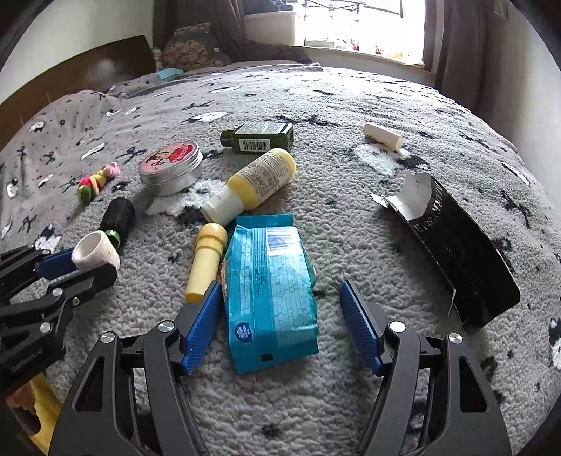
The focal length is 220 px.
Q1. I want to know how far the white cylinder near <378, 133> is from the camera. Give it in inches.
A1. That's 9.1 inches.

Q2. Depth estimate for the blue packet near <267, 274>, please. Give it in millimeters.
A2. It's 107 millimeters away.

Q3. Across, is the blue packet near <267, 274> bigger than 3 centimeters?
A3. yes

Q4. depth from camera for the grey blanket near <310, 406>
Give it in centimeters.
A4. That's 7.4 centimeters.

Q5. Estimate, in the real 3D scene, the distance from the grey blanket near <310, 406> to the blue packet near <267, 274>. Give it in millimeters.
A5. Best guess: 70 millimeters.

